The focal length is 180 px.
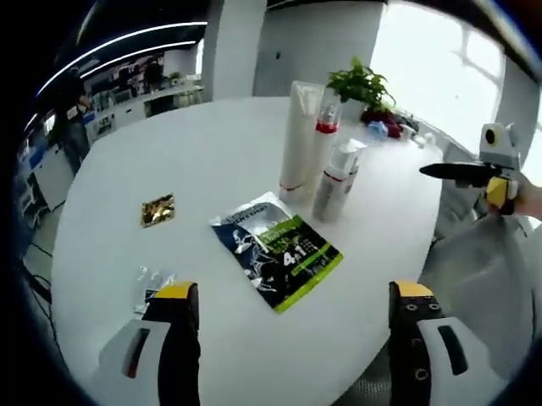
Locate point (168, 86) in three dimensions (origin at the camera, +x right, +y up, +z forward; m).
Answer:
(-2.061, 2.088, 2.001)

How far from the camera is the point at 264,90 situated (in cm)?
274.5

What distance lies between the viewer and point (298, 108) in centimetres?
18.6

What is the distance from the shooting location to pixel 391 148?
652mm

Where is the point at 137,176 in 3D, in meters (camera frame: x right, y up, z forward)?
(-0.340, 0.073, 0.293)

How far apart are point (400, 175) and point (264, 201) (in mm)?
432

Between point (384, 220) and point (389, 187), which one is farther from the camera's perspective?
point (389, 187)

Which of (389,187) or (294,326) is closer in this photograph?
(294,326)

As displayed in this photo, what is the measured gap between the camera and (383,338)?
14.9cm

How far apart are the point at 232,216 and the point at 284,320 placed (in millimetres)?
161

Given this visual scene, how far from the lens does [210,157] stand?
372 millimetres

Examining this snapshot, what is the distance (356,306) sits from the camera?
0.181m

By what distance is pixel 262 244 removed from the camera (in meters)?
0.226

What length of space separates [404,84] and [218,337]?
8.289 ft

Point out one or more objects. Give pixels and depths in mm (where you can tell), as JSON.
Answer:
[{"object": "potted plant", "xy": [360, 85], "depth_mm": 709}, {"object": "red-banded pump bottle", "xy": [324, 139], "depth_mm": 244}, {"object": "clear wrapper", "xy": [152, 279]}, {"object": "tall white tube", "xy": [295, 135], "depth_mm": 211}, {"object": "round white table", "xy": [195, 152], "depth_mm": 384}, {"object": "gold wrapper", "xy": [157, 211], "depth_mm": 238}]

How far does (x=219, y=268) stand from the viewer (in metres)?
0.195

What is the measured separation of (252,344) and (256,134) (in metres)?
0.507
